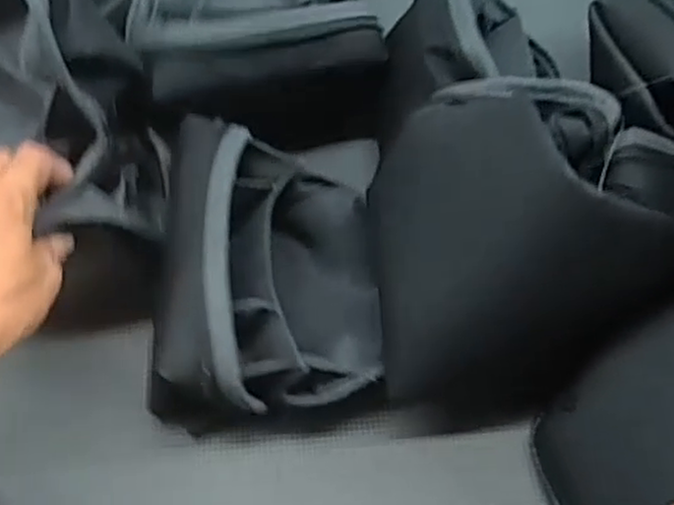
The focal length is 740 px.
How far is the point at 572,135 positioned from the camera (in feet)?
1.138

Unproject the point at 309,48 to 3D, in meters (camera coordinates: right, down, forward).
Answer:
(-0.020, -0.127, 0.466)

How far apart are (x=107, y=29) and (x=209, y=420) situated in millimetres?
230

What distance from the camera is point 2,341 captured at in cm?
31.2

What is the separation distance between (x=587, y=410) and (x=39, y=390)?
31.5 centimetres

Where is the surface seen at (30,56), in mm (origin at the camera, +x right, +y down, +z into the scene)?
(-150, -95, 350)

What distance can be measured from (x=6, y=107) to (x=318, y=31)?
203 millimetres

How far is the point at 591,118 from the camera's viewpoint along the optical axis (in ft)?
1.144

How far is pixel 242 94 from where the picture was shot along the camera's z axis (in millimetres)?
558

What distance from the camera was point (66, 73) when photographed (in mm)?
352

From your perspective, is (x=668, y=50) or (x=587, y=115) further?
(x=668, y=50)

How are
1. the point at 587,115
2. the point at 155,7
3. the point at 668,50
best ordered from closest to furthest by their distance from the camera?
the point at 587,115
the point at 668,50
the point at 155,7

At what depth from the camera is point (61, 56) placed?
1.144 ft

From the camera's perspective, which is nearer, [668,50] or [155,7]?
[668,50]

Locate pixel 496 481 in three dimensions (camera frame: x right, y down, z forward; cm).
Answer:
(8.9, 13.2, 43.1)

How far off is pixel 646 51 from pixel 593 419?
7.59 inches

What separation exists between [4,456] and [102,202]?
0.166 m

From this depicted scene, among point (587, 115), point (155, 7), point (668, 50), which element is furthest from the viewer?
point (155, 7)

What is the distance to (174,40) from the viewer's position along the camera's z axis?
434 millimetres

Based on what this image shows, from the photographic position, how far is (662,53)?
15.79 inches

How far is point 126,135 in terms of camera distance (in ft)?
1.428

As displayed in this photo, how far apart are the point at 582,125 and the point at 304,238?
185 millimetres
